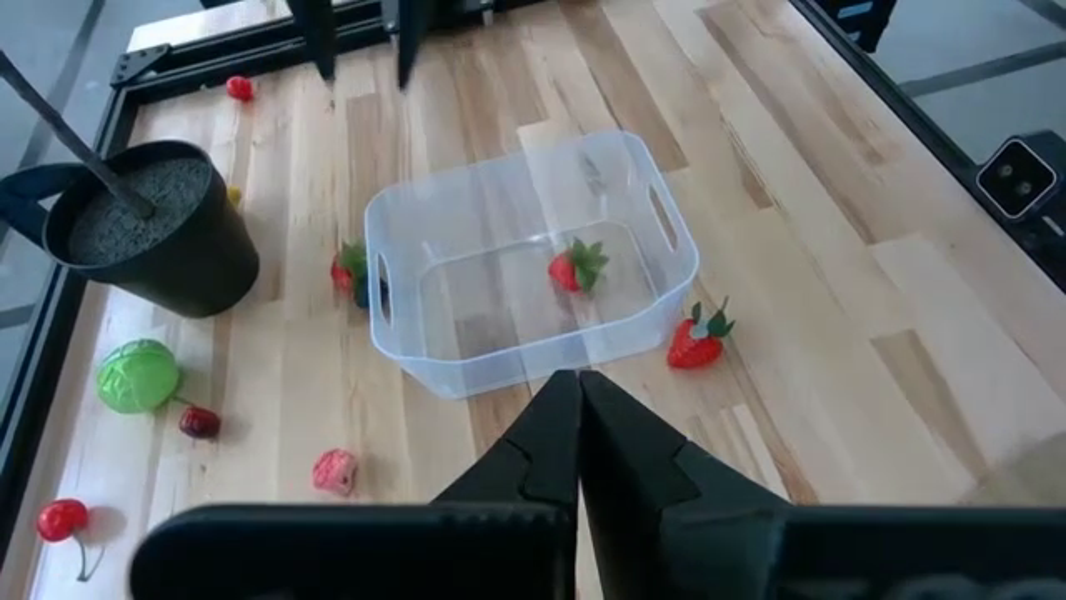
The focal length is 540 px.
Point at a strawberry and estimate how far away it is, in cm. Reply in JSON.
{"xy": [697, 349], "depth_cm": 34.4}
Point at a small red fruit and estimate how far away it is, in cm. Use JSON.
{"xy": [239, 84], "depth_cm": 56.9}
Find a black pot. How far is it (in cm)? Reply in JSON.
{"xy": [194, 274], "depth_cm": 38.5}
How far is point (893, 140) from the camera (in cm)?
43.5
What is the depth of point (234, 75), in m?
0.606
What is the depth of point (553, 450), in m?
0.071
